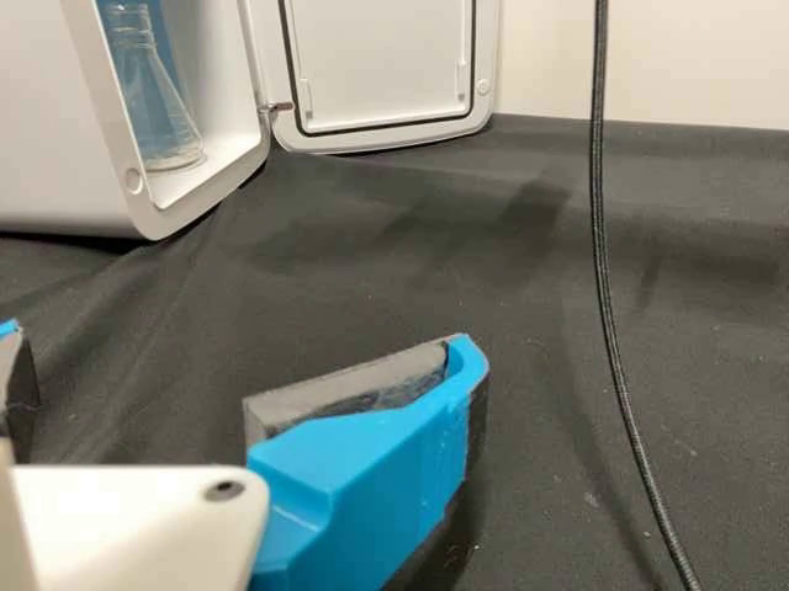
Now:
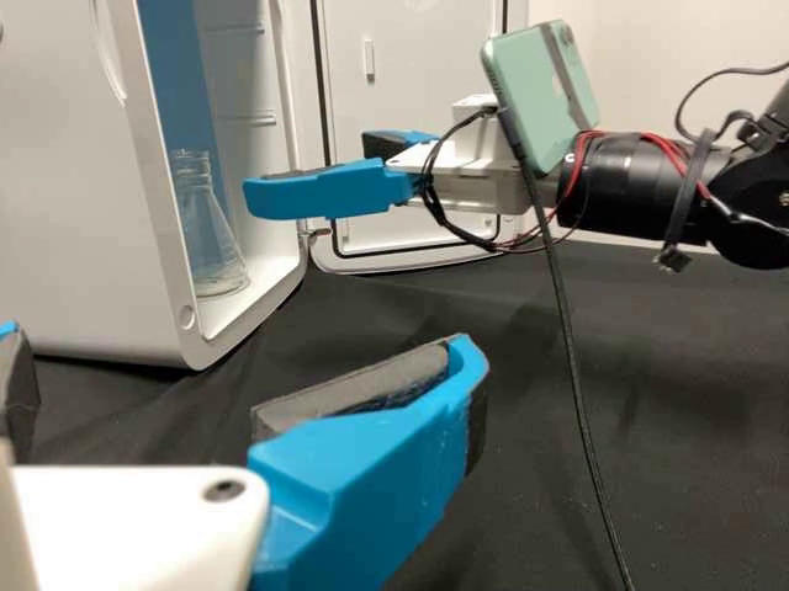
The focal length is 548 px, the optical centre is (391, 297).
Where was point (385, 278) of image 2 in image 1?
[354, 159]
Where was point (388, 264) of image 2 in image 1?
[357, 143]
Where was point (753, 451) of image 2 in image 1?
[721, 295]
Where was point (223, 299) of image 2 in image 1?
[177, 174]
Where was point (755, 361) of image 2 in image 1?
[729, 218]
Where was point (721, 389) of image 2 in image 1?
[693, 244]
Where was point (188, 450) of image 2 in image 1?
[142, 312]
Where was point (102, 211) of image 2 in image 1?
[25, 55]
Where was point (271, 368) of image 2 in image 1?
[231, 240]
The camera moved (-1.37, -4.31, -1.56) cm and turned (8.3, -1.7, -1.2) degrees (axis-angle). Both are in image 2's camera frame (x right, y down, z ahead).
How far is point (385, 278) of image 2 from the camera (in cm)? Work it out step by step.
Match in image 1: (354, 159)
Lens distortion: small
Corrected for the turn = (354, 159) rotated by (-8.3, 1.7, 1.2) degrees = (373, 241)
Parallax in y = 241 - 278 = -37 px
Pixels from centre = 241 - 297 = -56 px
Depth = (focal length × move down - pixels from centre × move ahead) / parallax = (548 × (-4.31) - (-56) × (-1.56)) / (-37) = (-2361.88 - 87.36) / (-37) = -2449.24 / (-37) = 66.2 cm
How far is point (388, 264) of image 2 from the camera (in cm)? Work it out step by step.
Match in image 1: (357, 143)
Lens distortion: small
Corrected for the turn = (357, 143) rotated by (-8.3, 1.7, 1.2) degrees = (376, 226)
Parallax in y = 226 - 264 = -38 px
Pixels from centre = 226 - 297 = -71 px
Depth = (focal length × move down - pixels from centre × move ahead) / parallax = (548 × (-4.31) - (-71) × (-1.56)) / (-38) = (-2361.88 - 110.76) / (-38) = -2472.64 / (-38) = 65.1 cm
